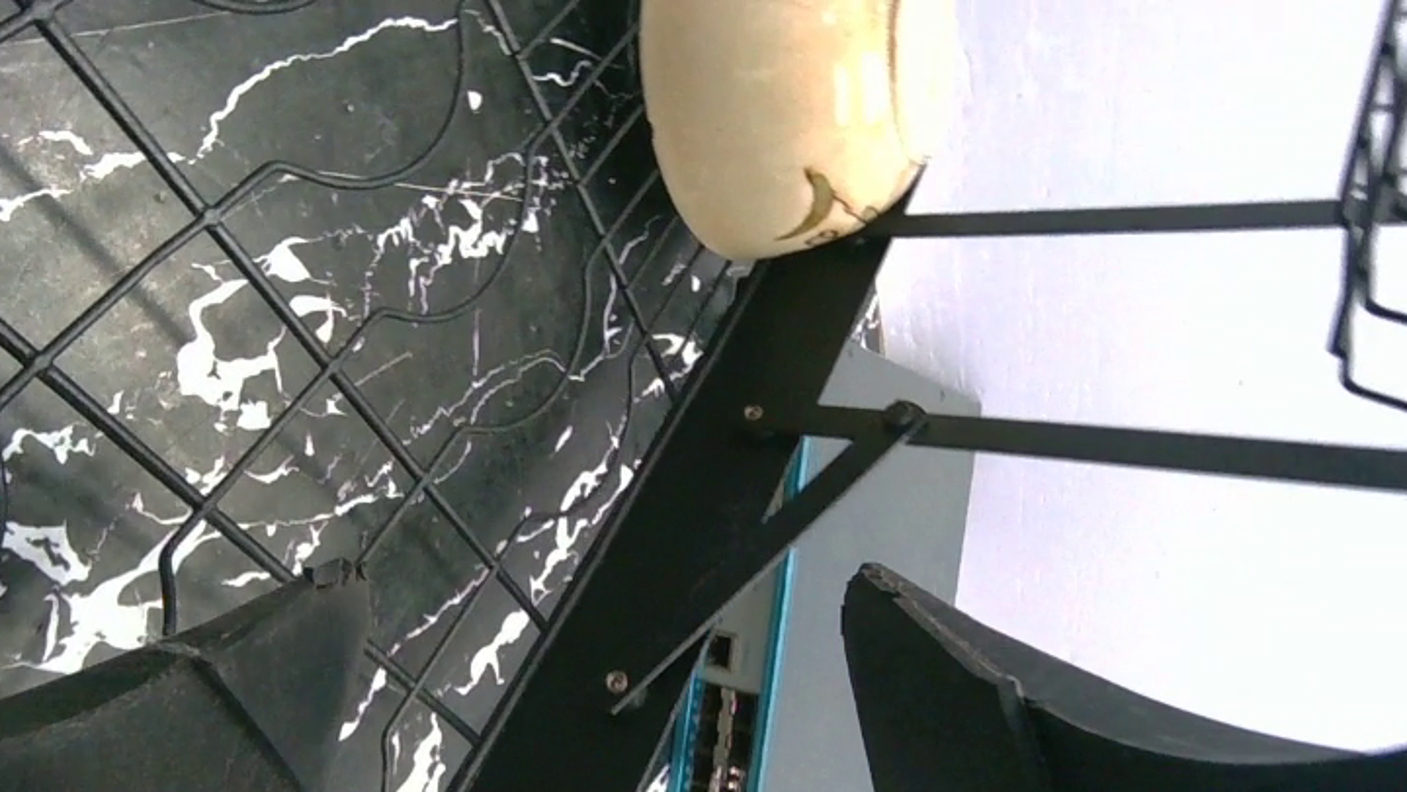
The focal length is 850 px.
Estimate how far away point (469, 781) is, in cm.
22.6
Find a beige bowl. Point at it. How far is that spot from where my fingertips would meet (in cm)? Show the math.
Where the fingertips would meet: at (599, 578), depth ≈ 14.9 cm
Beige bowl: at (796, 87), depth ≈ 23.0 cm
Forward = object depth − fingertip depth = 23.0 − 14.9 = 8.1 cm
Right of the fingertips ≈ 4.9 cm
Down from the fingertips ≈ -12.4 cm
Straight-line distance = √(forward² + right² + down²) = √(8.1² + 4.9² + (-12.4)²) = 15.6 cm
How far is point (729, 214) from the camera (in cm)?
26.2
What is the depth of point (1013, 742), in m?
0.08
